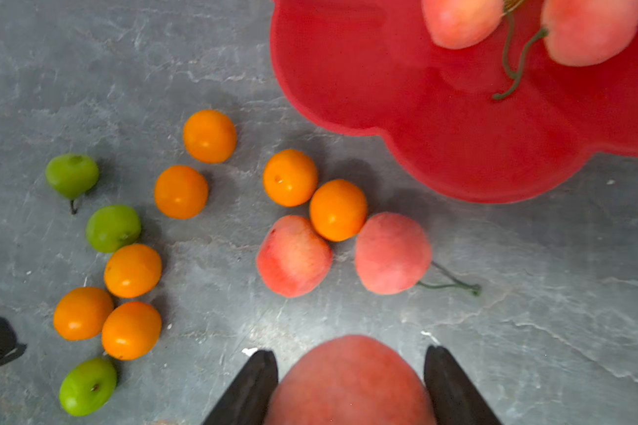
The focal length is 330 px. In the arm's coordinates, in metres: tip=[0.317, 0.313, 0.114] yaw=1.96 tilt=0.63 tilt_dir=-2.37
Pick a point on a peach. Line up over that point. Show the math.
Peach: pixel (348, 408)
Spot straight below the gripper: (351, 365)
Gap right in the image ~ 0.004 m
Gap up in the image ~ 0.000 m
Image right, in the arm's axes = (cos(yaw), sin(yaw)) = (cos(1.96), sin(1.96)) = (-0.379, 0.925)
Image up, in the arm's axes = (-sin(yaw), cos(yaw)) = (-0.925, -0.379)
Move = gap right * image right + gap up * image up = 0.004 * (-0.379, 0.925) + 0.000 * (-0.925, -0.379) = (-0.002, 0.004) m
Goal = tip + move = (0.317, 0.313) + (-0.002, 0.004) = (0.315, 0.317) m
Length of the move = sqrt((-0.002)**2 + 0.004**2) = 0.004 m
Lined up before the move (within 0.02 m)? 0.004 < 0.02, so yes
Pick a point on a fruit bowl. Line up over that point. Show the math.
Fruit bowl: pixel (348, 51)
Spot straight below the gripper: (351, 365)
Gap right in the image ~ -0.026 m
Gap up in the image ~ 0.129 m
Image right, in the arm's axes = (cos(yaw), sin(yaw)) = (cos(1.96), sin(1.96)) = (-0.379, 0.925)
Image up, in the arm's axes = (-sin(yaw), cos(yaw)) = (-0.925, -0.379)
Move = gap right * image right + gap up * image up = -0.026 * (-0.379, 0.925) + 0.129 * (-0.925, -0.379) = (-0.109, -0.073) m
Goal = tip + move = (0.317, 0.313) + (-0.109, -0.073) = (0.208, 0.240) m
Length of the move = sqrt((-0.109)**2 + (-0.073)**2) = 0.131 m
Lined up before the move (within 0.02 m)? 0.131 >= 0.02, so no
